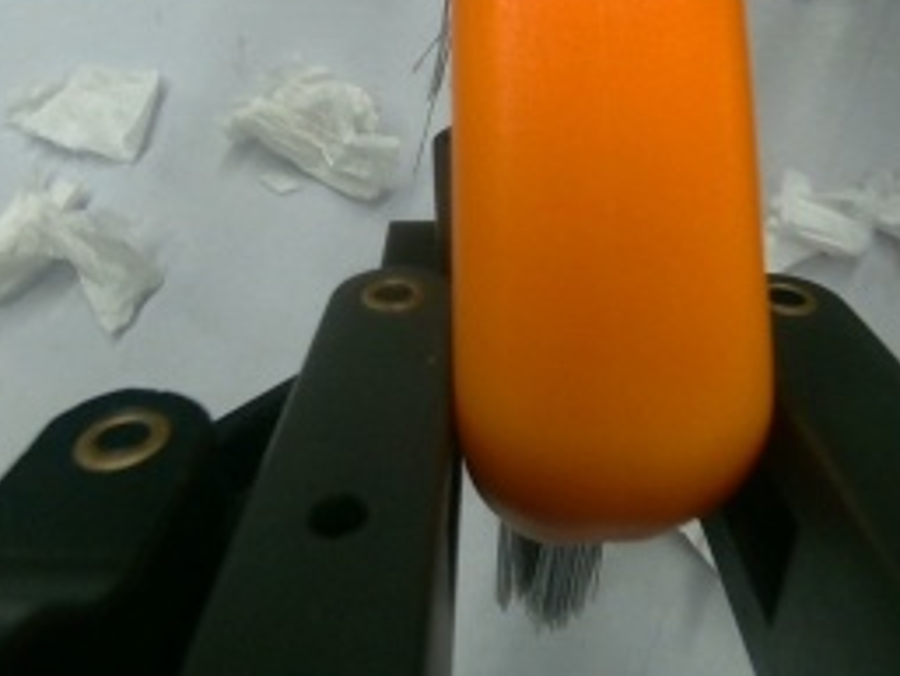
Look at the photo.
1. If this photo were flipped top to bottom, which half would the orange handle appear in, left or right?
right
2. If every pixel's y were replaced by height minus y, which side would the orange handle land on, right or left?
right
